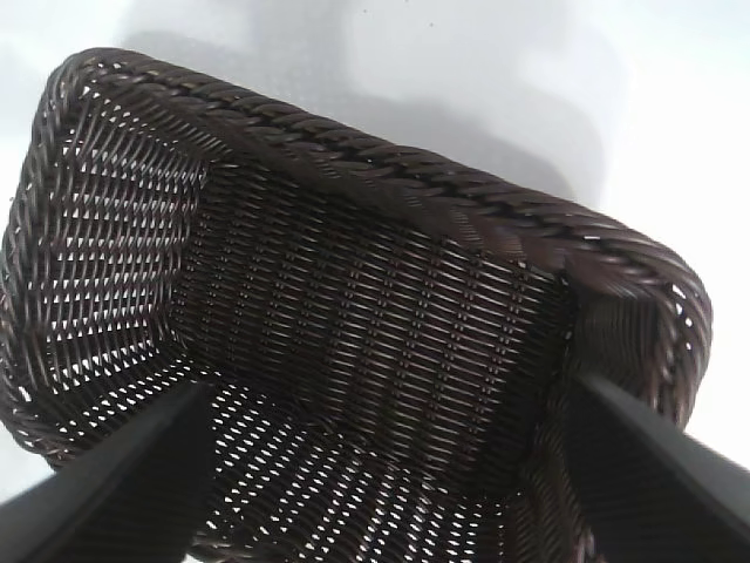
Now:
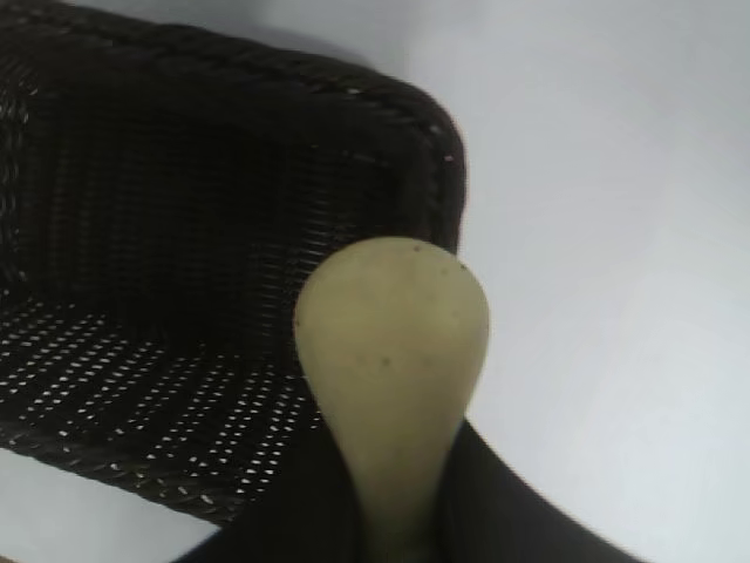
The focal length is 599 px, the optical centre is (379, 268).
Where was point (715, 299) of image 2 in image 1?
out of view
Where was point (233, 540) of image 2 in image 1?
on the gripper
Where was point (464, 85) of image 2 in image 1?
hidden
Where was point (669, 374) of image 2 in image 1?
out of view
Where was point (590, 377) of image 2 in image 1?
hidden
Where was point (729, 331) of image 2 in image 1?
out of view
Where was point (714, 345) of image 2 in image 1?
out of view
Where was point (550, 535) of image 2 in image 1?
on the gripper
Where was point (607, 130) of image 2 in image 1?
hidden
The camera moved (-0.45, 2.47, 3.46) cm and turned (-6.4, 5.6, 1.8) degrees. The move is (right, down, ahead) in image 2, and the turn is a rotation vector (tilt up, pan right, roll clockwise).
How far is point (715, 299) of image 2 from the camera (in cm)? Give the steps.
In image 1: out of view, so can't triangulate
Estimated depth ≈ 28.0 cm
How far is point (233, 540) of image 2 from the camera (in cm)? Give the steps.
In image 1: it moves with the camera, so can't triangulate
Estimated depth ≈ 6.8 cm
